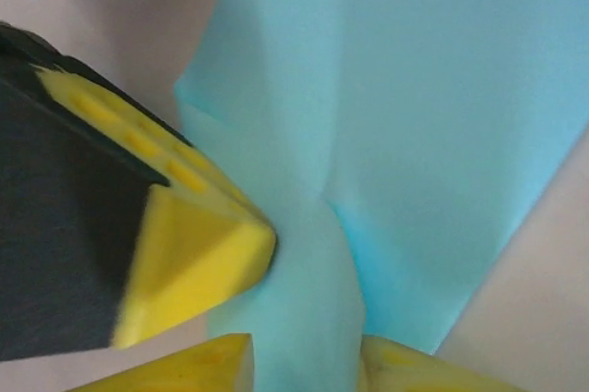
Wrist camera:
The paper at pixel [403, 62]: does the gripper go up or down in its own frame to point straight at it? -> up
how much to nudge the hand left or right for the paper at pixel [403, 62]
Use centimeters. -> right: 2.2
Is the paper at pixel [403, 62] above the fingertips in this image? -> yes
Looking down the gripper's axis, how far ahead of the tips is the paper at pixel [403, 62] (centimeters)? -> 3.5
